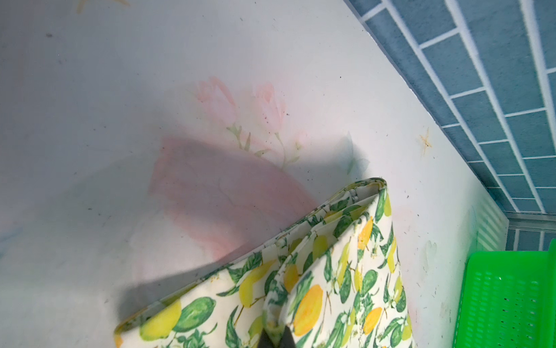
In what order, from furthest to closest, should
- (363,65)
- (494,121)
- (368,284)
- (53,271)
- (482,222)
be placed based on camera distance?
(482,222) → (494,121) → (363,65) → (368,284) → (53,271)

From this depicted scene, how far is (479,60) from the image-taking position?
0.24 meters

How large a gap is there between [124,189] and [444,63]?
0.32 metres

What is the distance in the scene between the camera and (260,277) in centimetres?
13.9

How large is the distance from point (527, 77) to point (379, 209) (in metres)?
0.23

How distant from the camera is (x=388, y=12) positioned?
0.743 feet

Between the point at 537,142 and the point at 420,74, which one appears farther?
the point at 537,142

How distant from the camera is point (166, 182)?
0.12m

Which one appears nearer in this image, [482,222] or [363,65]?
[363,65]

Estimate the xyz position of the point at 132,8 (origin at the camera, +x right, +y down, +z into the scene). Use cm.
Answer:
(-6.9, -7.3, 11.7)

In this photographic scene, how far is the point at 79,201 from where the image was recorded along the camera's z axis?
10.0 centimetres

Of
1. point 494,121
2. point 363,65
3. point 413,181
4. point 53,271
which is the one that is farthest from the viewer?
point 494,121

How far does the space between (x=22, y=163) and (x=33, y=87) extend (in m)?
0.03

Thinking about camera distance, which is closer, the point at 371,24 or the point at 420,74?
the point at 371,24

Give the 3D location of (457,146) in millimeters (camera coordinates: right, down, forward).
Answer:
(295, -40, 383)

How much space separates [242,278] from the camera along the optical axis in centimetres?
13.4

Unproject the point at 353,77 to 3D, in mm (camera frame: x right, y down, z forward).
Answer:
(67, -79, 214)

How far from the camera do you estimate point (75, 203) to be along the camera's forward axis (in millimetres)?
99

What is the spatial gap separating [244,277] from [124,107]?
0.11 m

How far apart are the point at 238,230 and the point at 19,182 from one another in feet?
0.33

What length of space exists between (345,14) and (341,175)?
5.02 inches

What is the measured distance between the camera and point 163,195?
119 mm

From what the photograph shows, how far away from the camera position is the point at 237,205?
0.470 ft
